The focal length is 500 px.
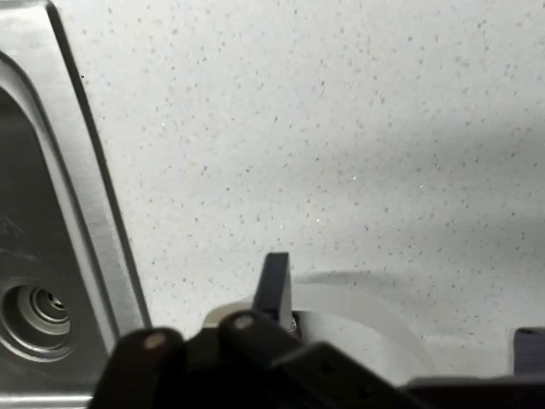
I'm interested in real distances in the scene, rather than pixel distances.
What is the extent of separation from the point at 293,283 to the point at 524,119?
7.92 inches

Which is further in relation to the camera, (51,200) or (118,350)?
(51,200)

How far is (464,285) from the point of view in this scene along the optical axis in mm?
357

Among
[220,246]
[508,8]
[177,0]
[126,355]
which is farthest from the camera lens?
[220,246]

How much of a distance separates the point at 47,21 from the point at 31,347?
0.915 feet

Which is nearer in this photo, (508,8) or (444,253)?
(508,8)

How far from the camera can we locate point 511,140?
1.040ft

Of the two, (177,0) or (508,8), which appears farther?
(177,0)

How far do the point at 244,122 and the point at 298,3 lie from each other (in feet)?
0.278

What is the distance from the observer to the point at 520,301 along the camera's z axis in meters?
0.352

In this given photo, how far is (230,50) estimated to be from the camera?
13.28 inches

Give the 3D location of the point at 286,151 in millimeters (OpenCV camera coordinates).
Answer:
(10, -37, 353)

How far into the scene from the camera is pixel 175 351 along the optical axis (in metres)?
0.108

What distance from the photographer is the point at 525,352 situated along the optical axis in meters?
0.359

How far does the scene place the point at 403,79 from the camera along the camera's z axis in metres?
0.320

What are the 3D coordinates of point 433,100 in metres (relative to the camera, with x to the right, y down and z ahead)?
(0.104, -0.068, 0.320)

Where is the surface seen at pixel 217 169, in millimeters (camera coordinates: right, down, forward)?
(-39, -25, 368)

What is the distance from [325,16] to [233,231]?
0.165m

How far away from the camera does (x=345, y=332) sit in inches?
15.29

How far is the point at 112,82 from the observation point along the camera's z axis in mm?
360

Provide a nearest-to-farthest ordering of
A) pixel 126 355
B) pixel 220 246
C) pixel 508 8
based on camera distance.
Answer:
1. pixel 126 355
2. pixel 508 8
3. pixel 220 246

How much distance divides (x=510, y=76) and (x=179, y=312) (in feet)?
0.987

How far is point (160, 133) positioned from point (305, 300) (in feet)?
0.507
